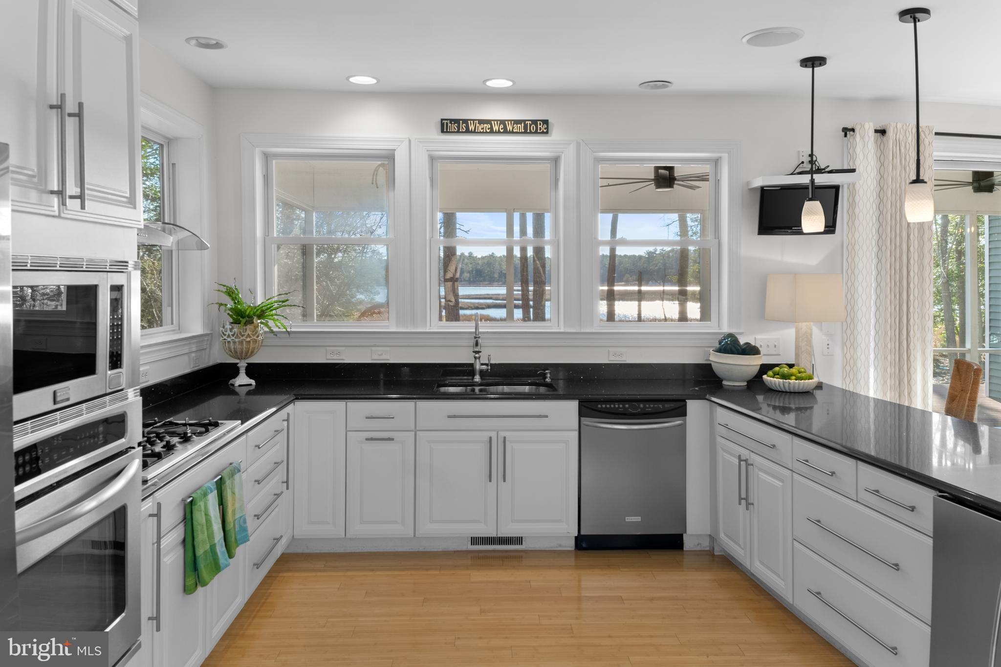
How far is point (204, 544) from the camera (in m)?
2.438
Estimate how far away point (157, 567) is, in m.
2.113
